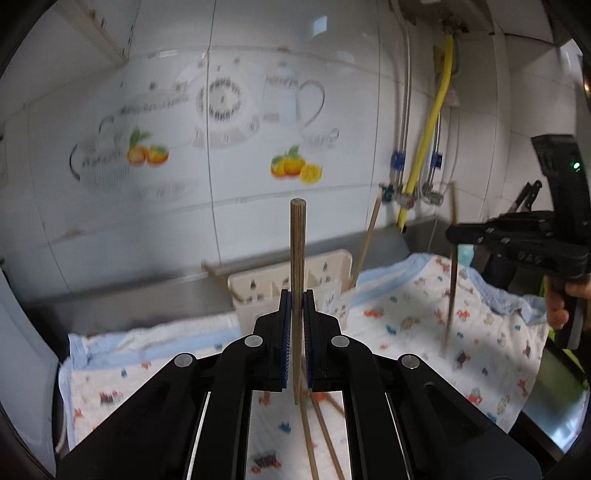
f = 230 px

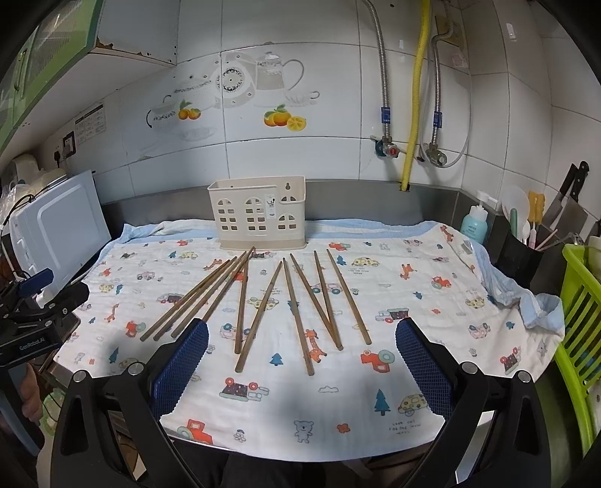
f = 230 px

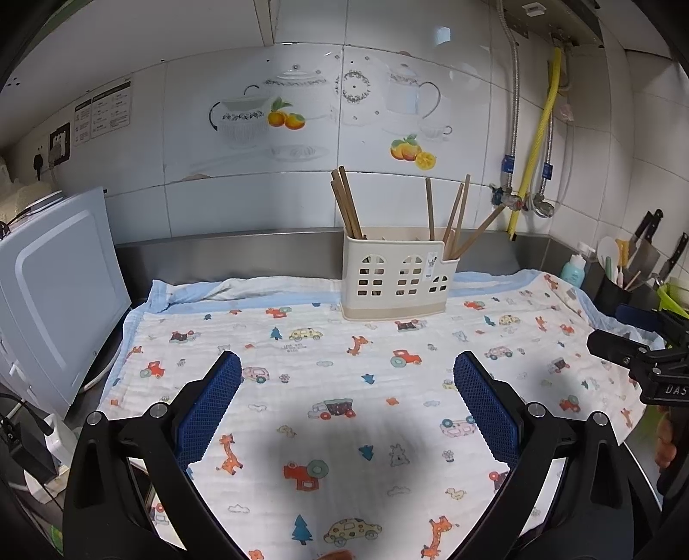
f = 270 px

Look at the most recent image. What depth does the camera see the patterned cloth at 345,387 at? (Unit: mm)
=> 315 mm
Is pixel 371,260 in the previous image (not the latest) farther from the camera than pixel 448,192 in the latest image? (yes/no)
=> No
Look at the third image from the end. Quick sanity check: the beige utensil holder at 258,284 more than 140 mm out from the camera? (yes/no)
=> Yes
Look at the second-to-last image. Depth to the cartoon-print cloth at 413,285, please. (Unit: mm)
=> 377 mm
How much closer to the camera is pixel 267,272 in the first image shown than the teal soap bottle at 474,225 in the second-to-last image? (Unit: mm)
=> 83 mm
